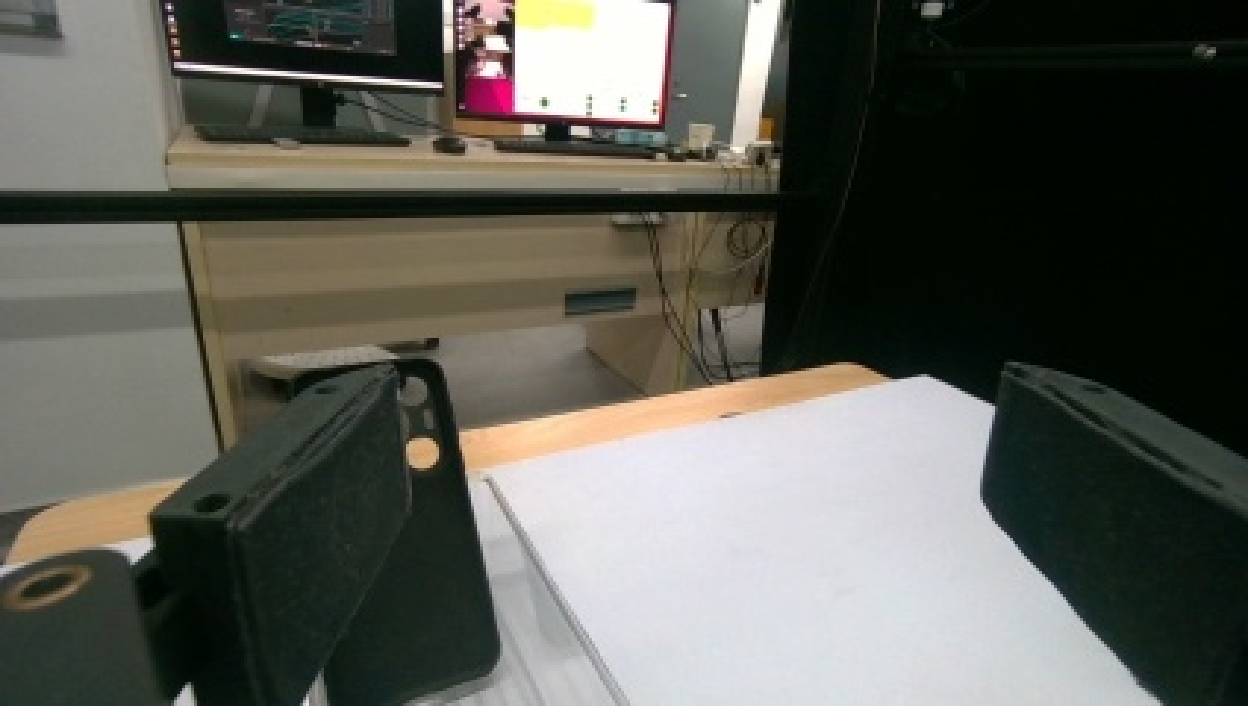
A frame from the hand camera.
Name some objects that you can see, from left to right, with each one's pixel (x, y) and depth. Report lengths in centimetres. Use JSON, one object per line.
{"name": "wooden desk", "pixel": [86, 522], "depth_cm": 42.0}
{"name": "black keyboard", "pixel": [233, 133], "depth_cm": 136.0}
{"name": "wooden desk", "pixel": [260, 289], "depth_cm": 131.5}
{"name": "computer monitor", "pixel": [322, 48], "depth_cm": 153.1}
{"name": "black phone case", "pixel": [425, 625], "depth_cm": 30.5}
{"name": "black keyboard", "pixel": [507, 145], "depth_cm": 164.7}
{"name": "computer monitor", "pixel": [560, 66], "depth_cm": 176.9}

